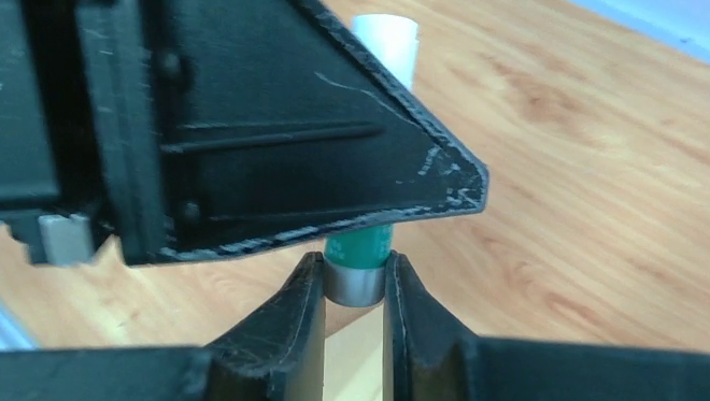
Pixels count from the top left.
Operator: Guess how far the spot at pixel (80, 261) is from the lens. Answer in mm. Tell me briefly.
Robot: Roughly 76 mm from the viewpoint.
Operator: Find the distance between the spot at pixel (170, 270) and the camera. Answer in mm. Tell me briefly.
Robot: Maybe 502 mm.
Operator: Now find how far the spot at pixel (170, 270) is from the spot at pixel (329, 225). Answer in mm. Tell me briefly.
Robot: Best guess: 447 mm.
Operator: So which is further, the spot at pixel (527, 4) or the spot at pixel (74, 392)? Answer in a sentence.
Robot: The spot at pixel (527, 4) lies farther out.
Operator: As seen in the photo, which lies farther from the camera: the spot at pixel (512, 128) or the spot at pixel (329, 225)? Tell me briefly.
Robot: The spot at pixel (512, 128).
